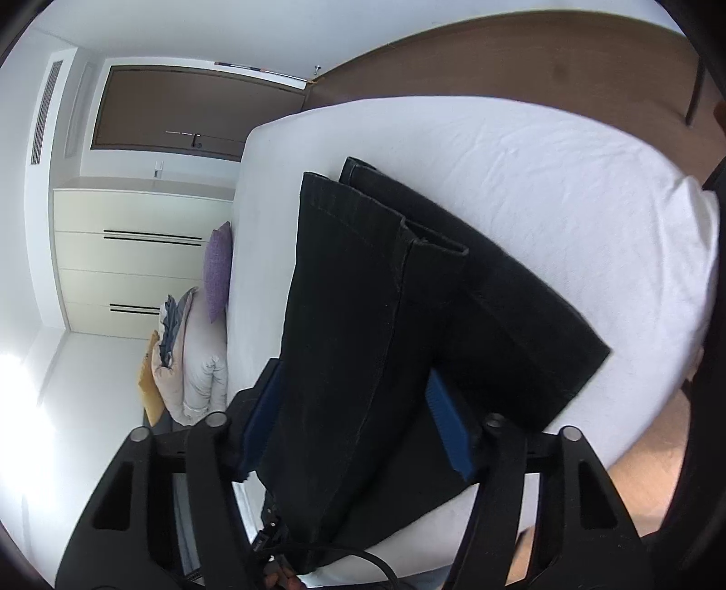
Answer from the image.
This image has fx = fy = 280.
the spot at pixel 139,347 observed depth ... 2348 mm.
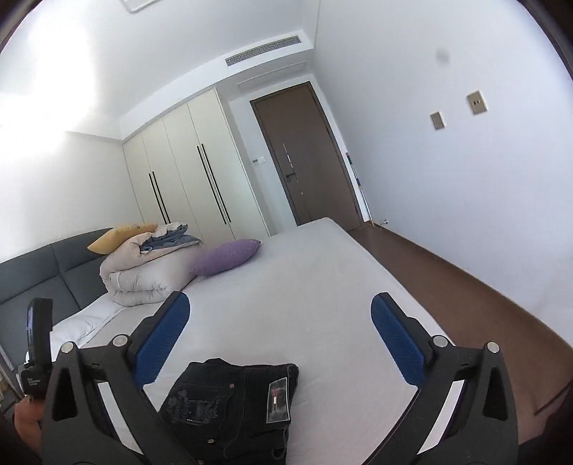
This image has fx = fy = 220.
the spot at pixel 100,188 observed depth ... 1964 mm.
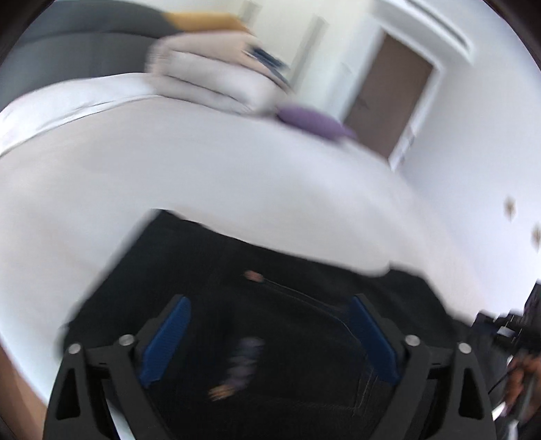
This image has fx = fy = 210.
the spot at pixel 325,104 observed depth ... 2350 mm.
